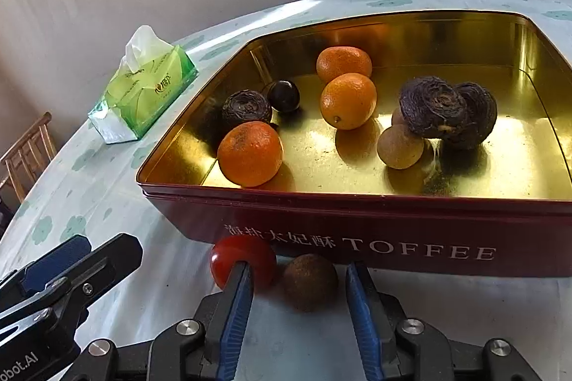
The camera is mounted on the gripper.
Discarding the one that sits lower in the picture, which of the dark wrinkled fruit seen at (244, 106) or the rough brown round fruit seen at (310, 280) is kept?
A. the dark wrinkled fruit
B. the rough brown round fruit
A
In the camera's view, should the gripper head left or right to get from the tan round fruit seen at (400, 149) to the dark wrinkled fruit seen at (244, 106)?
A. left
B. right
A
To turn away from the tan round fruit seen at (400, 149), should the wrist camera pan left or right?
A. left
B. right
A
